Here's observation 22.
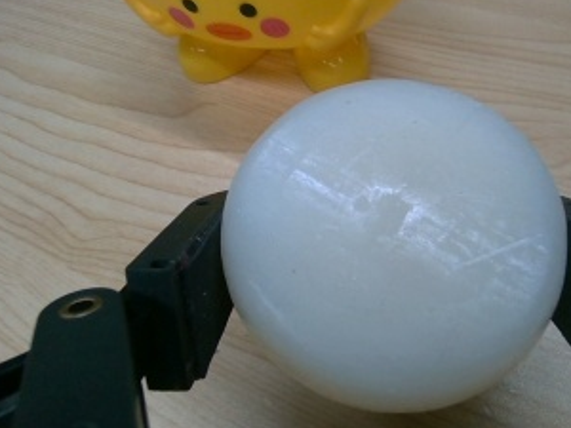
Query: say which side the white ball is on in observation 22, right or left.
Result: right
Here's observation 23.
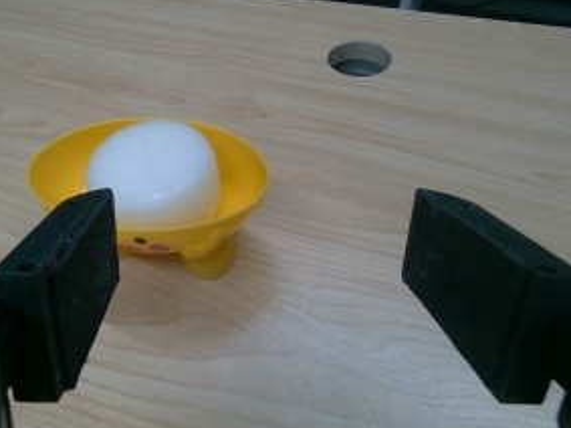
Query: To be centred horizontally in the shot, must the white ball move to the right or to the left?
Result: right
